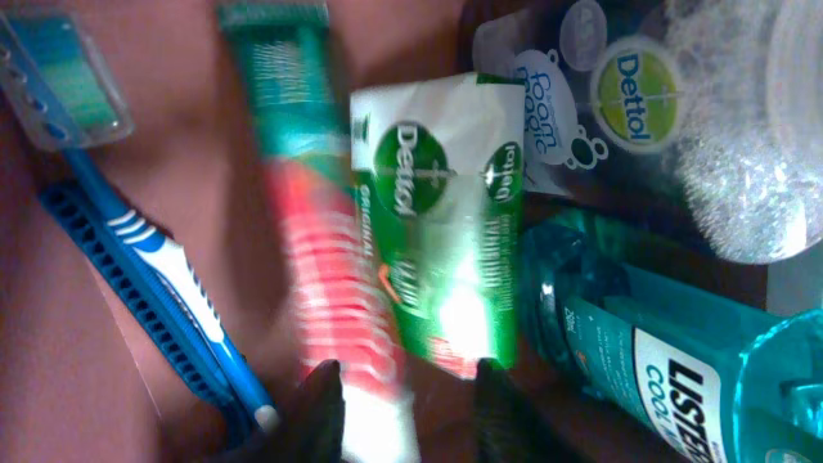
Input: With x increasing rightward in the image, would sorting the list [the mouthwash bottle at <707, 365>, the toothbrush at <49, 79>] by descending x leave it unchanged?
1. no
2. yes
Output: 2. yes
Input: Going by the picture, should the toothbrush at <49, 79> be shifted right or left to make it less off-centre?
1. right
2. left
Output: 1. right
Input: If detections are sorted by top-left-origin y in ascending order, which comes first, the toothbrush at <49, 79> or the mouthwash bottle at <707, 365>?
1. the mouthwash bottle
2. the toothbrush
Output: 2. the toothbrush
